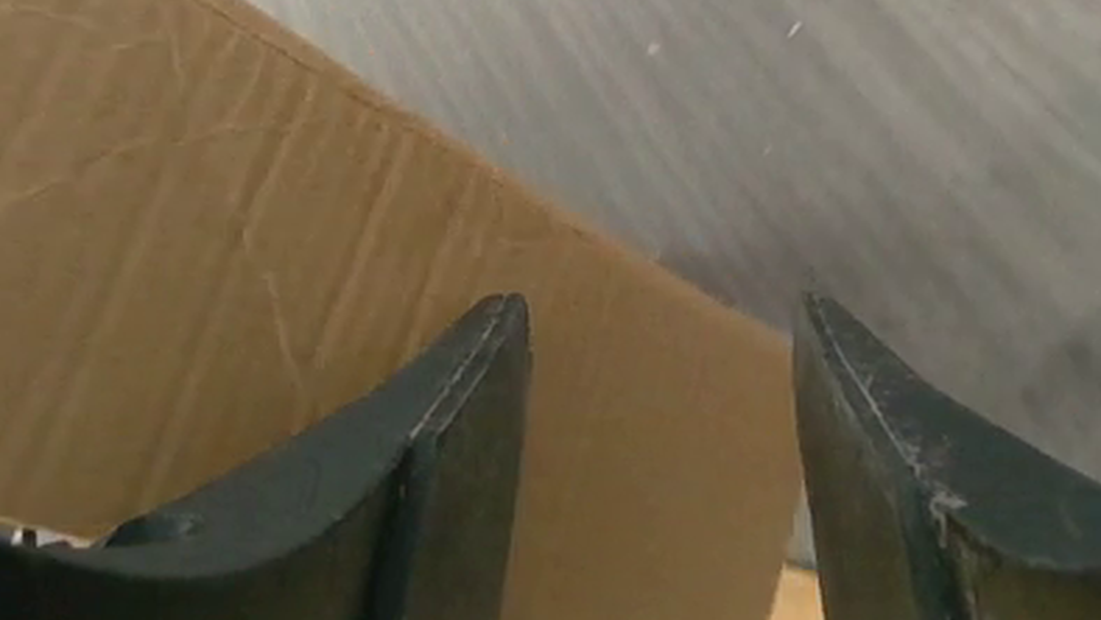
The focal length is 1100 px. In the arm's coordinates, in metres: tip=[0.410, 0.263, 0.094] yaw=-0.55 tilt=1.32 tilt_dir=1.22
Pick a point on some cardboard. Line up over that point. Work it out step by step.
Cardboard: at (113, 235)
Going straight down, the gripper lands at: (907, 397)
Error right in the image: about -0.026 m
Error up in the image: about 0.000 m
Image right, in the arm's axes = (cos(yaw), sin(yaw)) = (cos(-0.55), sin(-0.55)) = (0.853, -0.523)
Image up, in the arm's axes = (-sin(yaw), cos(yaw)) = (0.523, 0.853)
Move = error right * image right + error up * image up = -0.026 * (0.853, -0.523) + 0.000 * (0.523, 0.853) = (-0.022, 0.014) m
Target = tip + move = (0.410, 0.263) + (-0.022, 0.014) = (0.388, 0.277) m
Distance to move = sqrt((-0.022)^2 + 0.014^2) = 0.026 m
Lined up to begin with (within 0.02 m)? 0.026 >= 0.02, so no
